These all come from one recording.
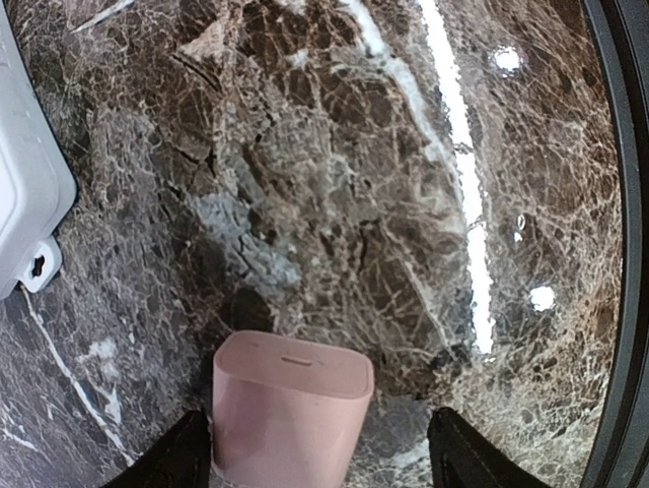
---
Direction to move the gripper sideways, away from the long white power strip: right.
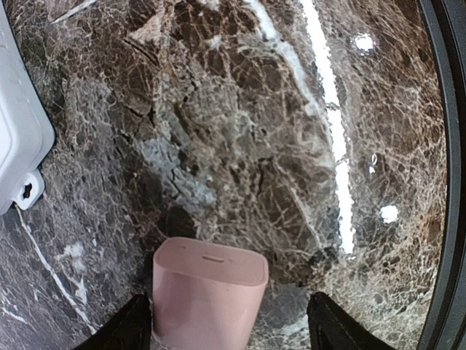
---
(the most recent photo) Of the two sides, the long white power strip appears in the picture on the left.
